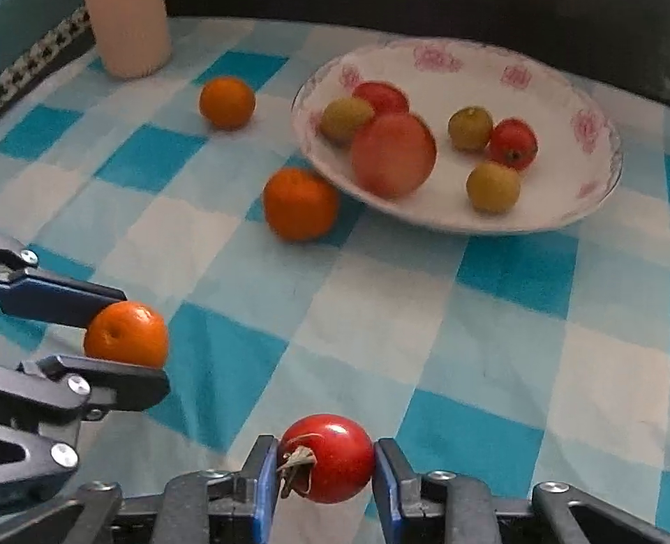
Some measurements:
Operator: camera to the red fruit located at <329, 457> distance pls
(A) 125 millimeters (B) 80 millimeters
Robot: A
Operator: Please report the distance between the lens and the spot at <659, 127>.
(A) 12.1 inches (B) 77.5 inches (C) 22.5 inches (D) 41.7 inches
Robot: A
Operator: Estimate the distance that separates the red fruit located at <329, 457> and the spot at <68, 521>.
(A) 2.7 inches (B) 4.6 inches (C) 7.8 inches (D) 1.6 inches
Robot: A
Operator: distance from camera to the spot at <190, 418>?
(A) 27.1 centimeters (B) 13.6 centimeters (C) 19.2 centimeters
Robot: C
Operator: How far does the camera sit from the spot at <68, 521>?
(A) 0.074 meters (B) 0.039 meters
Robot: A
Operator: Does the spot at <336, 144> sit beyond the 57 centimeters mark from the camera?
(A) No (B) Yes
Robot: A
